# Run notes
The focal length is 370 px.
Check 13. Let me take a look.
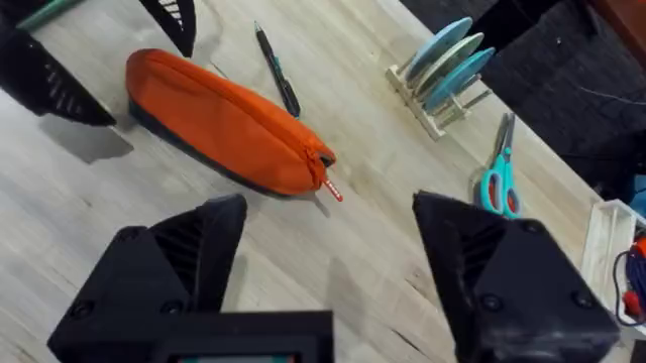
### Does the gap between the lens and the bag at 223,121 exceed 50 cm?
no

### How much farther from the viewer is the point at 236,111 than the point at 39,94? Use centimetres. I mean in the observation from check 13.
The camera's distance to the point at 236,111 is greater than its distance to the point at 39,94 by 8.2 cm.

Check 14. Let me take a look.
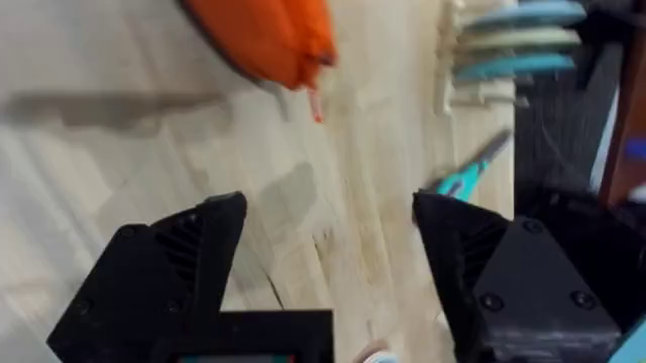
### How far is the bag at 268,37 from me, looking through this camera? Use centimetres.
The bag at 268,37 has a depth from the camera of 24.6 cm.

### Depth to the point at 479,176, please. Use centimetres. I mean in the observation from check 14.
From where the picture was taken, the point at 479,176 is about 53.7 cm away.

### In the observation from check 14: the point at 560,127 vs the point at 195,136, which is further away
As for the point at 560,127 and the point at 195,136, the farther away is the point at 560,127.

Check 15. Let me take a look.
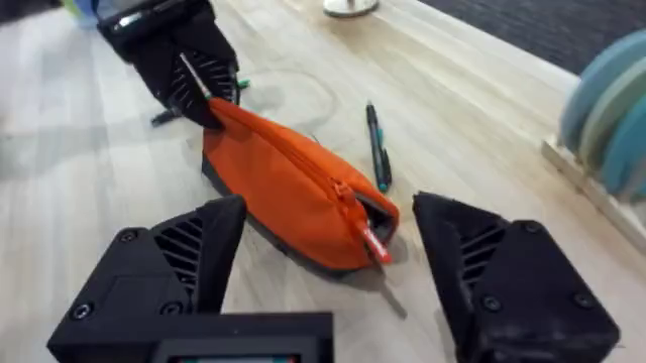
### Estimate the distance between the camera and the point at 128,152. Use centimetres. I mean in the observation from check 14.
Measured from the camera, the point at 128,152 is 28.1 cm away.

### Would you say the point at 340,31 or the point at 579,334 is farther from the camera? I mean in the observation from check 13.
Between the point at 340,31 and the point at 579,334, the object deeper in the scene is the point at 340,31.

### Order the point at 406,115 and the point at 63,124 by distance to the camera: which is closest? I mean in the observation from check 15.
The point at 406,115 and the point at 63,124 differ in depth, and the closer of them is the point at 406,115.

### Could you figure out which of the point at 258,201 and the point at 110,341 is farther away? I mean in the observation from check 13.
Checking the point at 258,201 against the point at 110,341, the farther from the camera turns out to be the point at 258,201.

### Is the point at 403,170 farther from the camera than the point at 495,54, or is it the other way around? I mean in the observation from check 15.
In terms of distance to the camera, between the point at 403,170 and the point at 495,54 the larger belongs to the point at 495,54.

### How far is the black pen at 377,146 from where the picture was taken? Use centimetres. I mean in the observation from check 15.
The distance between the camera and the black pen at 377,146 comes out to 40.3 cm.

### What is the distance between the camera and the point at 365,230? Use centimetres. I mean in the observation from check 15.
The depth at the point at 365,230 is 25.9 cm.

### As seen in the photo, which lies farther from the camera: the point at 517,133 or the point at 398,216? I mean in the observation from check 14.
Out of the point at 517,133 and the point at 398,216, the one further from the camera is the point at 517,133.

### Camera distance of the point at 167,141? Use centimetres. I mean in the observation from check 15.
In camera coordinates, the point at 167,141 has a depth of 47.1 cm.

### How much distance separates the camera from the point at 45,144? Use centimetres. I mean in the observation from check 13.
Seen from the camera, the point at 45,144 lies at a depth of 37.5 cm.

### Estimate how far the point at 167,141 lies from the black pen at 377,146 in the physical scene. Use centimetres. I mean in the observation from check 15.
The Euclidean distance from the black pen at 377,146 to the point at 167,141 measures 26.8 cm.

